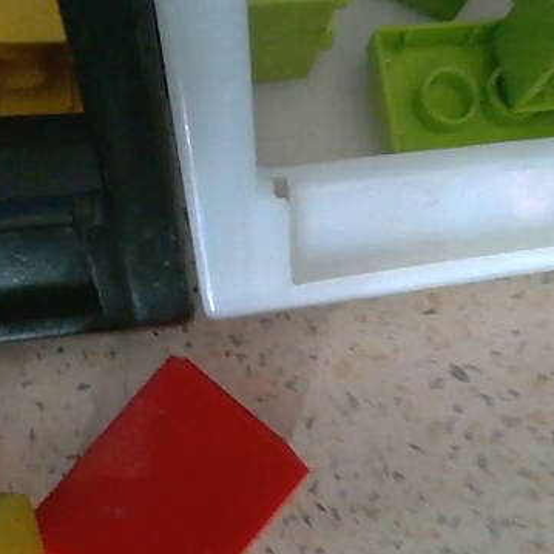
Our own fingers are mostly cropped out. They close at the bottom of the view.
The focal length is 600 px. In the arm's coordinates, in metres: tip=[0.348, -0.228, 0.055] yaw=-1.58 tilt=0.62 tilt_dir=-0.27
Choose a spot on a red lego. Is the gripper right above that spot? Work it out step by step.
Red lego: pixel (172, 497)
Spot straight below the gripper: (304, 514)
Gap right in the image ≈ -0.023 m
Gap up in the image ≈ 0.004 m
Image right, in the arm's axes = (cos(yaw), sin(yaw)) = (cos(-1.58), sin(-1.58)) = (-0.009, -1.000)
Image up, in the arm's axes = (-sin(yaw), cos(yaw)) = (1.000, -0.009)
Move = gap right · image right + gap up · image up = -0.023 · (-0.009, -1.000) + 0.004 · (1.000, -0.009) = (0.004, 0.023) m
Goal = tip + move = (0.348, -0.228) + (0.004, 0.023) = (0.352, -0.205) m
Length of the move = √(0.004² + 0.023²) = 0.023 m
Lined up (within 0.02 m)? 0.023 ≥ 0.02, so no
